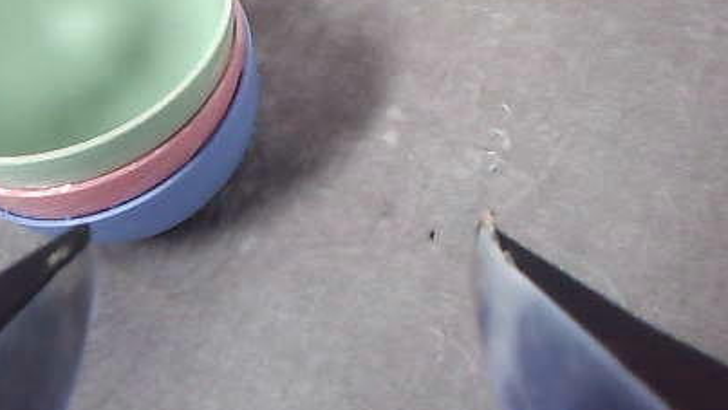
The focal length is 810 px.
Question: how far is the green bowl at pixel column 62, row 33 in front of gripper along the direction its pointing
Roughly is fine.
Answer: 12in.

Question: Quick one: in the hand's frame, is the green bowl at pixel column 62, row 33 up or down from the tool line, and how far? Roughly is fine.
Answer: Down: 2in.

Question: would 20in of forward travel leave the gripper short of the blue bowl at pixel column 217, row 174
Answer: No.

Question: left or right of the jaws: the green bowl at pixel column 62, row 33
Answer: Left.

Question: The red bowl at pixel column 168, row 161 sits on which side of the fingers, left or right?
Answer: Left.

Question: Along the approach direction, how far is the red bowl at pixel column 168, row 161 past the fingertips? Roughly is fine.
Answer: 7in.

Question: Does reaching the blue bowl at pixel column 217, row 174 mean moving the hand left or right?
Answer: Left.

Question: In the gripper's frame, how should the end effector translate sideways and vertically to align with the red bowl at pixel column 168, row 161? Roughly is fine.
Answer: Left: 2in, then down: 3in.

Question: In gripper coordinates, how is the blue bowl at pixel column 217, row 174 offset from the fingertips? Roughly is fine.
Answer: Left: 1in, then down: 4in, then forward: 8in.

